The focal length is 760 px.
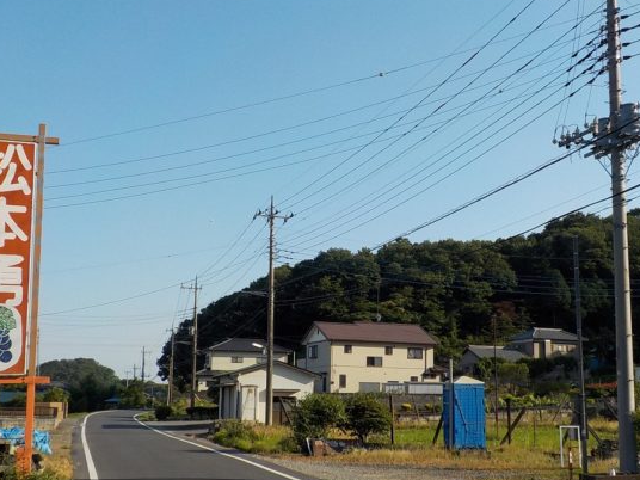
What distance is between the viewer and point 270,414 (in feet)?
113

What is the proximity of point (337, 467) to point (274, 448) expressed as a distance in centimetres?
628

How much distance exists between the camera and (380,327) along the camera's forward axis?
66.2 meters

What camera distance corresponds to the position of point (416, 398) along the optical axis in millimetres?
48040

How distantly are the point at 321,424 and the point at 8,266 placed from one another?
1579 centimetres

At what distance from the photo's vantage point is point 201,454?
24470mm

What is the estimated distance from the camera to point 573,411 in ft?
98.0

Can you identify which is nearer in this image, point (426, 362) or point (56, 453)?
point (56, 453)

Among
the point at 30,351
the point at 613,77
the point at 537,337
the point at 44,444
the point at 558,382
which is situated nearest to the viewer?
the point at 30,351

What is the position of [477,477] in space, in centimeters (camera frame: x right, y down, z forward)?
(379, 572, 1797)

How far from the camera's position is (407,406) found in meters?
44.8

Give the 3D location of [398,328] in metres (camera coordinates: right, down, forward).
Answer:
(6.96, 7.92, 66.89)

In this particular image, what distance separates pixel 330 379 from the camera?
62.2 metres

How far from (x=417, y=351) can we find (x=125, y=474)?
163 ft

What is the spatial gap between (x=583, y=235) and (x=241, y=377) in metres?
29.7

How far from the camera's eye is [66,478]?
51.1 ft

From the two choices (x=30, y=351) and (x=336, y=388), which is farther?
(x=336, y=388)

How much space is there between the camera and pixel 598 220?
56.6 meters

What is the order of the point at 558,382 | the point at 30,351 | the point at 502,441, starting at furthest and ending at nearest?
the point at 558,382, the point at 502,441, the point at 30,351

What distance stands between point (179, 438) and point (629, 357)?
2400 centimetres

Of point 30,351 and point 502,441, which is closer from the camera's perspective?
point 30,351

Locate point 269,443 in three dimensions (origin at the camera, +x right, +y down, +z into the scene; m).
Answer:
(-1.86, 7.49, 27.69)

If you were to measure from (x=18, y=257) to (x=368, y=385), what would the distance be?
52.5 m
